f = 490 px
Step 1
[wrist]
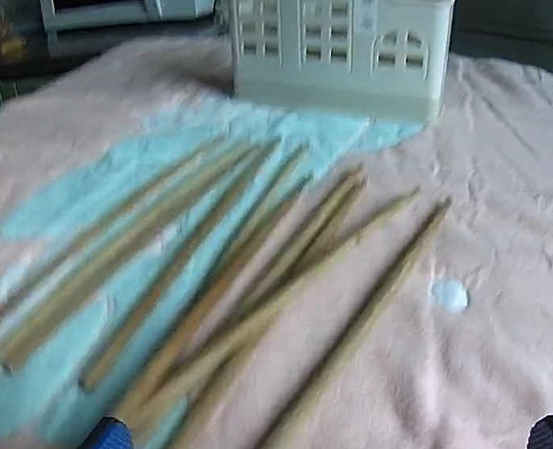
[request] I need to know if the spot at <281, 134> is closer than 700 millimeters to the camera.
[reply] Yes.
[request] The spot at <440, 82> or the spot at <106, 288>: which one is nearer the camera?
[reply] The spot at <106, 288>.
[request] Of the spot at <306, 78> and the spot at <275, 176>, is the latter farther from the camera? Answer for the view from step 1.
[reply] No.
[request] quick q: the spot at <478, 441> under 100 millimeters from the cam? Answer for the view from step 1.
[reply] No.
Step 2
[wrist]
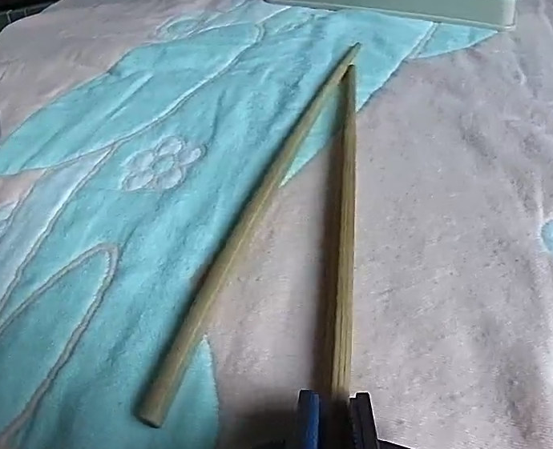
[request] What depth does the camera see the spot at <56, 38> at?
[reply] About 383 millimeters.
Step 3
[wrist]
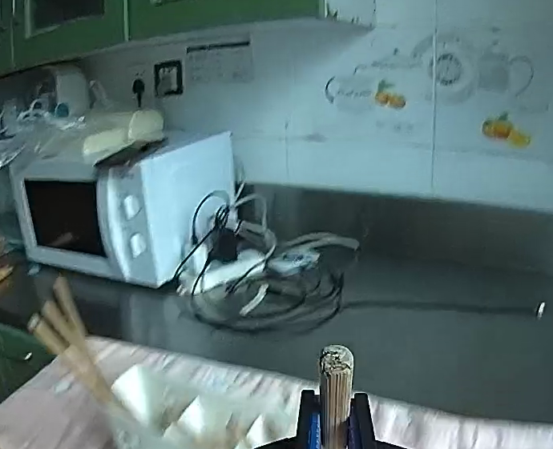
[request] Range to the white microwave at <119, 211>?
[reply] About 889 millimeters.
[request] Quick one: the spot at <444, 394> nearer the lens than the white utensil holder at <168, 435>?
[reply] No.
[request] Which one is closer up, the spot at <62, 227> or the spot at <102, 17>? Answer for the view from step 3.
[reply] The spot at <102, 17>.
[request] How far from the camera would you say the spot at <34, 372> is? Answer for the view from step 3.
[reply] About 909 millimeters.
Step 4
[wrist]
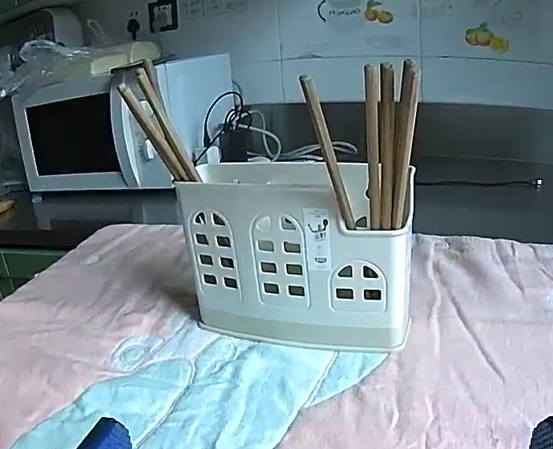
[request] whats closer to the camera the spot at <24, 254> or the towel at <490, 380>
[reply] The towel at <490, 380>.
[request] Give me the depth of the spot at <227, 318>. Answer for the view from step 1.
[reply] About 228 millimeters.
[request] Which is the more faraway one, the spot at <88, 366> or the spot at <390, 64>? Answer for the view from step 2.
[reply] The spot at <390, 64>.
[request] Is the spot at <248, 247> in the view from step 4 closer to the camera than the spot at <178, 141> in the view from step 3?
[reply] Yes.
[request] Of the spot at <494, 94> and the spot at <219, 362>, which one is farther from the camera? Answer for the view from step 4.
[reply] The spot at <494, 94>.
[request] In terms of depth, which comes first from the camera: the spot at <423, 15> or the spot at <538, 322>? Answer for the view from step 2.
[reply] The spot at <538, 322>.
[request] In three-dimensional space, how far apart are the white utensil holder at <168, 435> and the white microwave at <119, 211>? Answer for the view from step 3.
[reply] About 615 millimeters.
